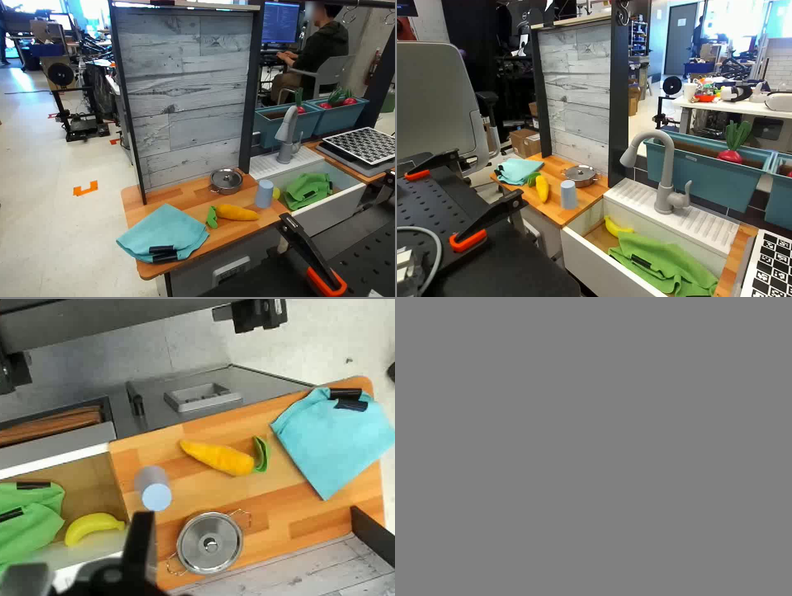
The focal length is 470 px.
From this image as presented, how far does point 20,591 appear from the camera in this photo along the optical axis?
0.336 feet

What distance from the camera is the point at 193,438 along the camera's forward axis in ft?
2.17

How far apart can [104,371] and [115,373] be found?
0.03 m

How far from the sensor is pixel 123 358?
3.827ft

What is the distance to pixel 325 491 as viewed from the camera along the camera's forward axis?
69.9 cm

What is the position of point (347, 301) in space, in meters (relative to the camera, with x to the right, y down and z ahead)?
(0.390, -0.378, 1.231)

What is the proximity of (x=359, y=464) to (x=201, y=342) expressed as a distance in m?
0.61

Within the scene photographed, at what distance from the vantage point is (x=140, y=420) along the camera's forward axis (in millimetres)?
751

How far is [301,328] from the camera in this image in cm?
122.7

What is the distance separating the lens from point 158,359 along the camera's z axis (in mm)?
1182

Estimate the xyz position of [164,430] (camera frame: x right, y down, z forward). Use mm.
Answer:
(-46, -23, 651)

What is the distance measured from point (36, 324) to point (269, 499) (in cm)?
40.9

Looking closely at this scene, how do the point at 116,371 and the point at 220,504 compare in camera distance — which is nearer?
the point at 220,504

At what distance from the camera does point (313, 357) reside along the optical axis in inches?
49.21

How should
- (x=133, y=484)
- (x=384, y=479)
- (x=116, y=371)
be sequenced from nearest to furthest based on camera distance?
(x=133, y=484), (x=116, y=371), (x=384, y=479)

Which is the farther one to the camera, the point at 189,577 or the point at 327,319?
the point at 327,319

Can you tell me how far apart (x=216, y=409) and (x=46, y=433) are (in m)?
0.35

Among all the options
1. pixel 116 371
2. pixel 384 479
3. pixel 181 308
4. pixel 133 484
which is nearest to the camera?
pixel 181 308

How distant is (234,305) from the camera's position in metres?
0.53

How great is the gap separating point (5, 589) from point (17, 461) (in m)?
0.61

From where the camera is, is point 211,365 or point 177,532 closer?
point 177,532

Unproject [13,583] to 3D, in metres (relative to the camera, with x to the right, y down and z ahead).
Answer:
(-0.042, 0.031, 0.106)

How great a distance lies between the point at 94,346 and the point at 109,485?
510mm
